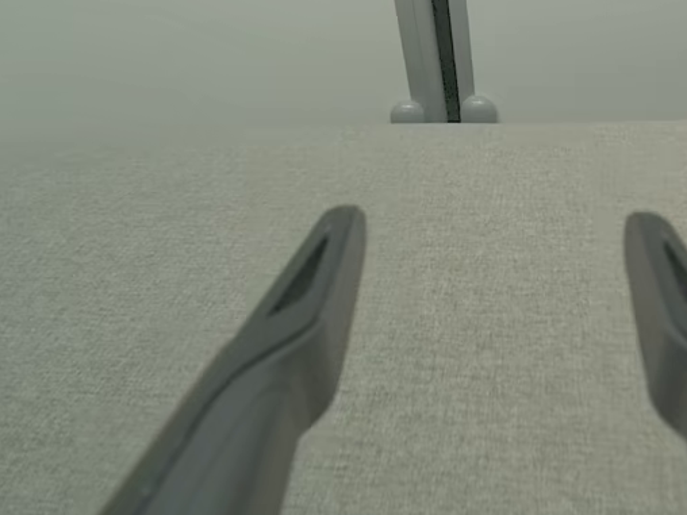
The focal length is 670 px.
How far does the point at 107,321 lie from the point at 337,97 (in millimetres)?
483

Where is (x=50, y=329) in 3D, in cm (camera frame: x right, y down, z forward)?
(-11.5, 2.7, 30.3)

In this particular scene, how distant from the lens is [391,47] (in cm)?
68.1

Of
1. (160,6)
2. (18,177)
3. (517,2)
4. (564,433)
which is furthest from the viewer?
(160,6)

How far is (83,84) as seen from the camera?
810mm

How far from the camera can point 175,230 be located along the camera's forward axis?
348mm

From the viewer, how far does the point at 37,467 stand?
245 mm

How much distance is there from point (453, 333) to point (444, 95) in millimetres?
514

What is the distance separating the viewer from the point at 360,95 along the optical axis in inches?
28.37

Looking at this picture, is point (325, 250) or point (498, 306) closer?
point (325, 250)

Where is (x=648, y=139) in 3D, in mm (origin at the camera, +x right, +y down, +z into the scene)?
(166, -64, 337)

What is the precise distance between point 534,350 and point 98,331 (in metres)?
0.17

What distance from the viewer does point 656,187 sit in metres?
0.29

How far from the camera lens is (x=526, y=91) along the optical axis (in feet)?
2.19

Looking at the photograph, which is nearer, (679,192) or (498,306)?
(498,306)

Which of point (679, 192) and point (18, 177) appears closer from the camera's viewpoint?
point (679, 192)

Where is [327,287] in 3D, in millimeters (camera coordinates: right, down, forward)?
(-2, 4, 91)

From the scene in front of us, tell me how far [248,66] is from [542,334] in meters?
0.58

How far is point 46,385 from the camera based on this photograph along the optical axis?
275 mm

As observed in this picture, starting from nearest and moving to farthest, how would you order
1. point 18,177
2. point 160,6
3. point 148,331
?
point 148,331
point 18,177
point 160,6

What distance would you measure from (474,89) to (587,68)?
123 millimetres

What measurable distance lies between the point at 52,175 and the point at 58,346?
0.583ft

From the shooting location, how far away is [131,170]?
0.42m
